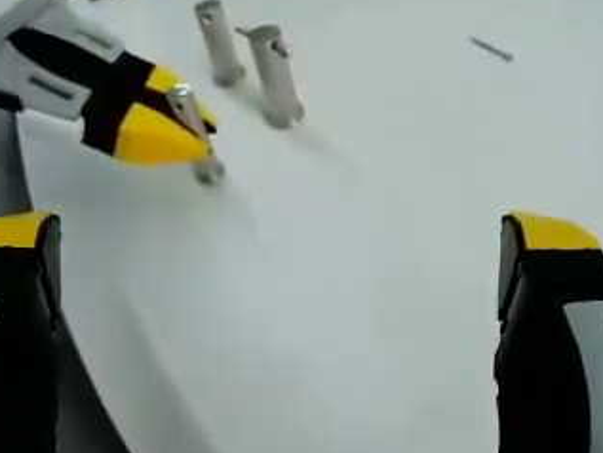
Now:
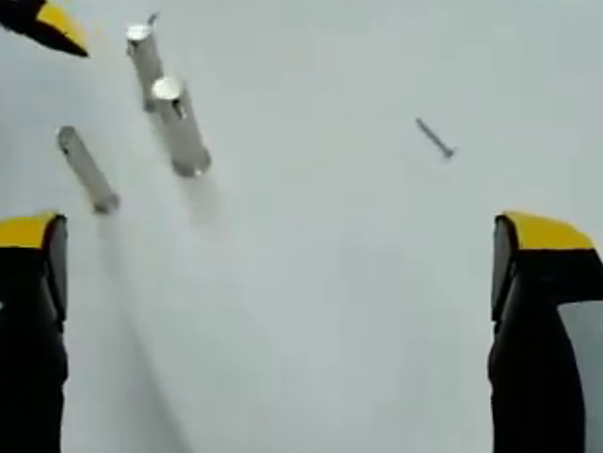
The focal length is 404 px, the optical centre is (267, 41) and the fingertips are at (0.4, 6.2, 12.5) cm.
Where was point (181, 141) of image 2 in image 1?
[275, 95]
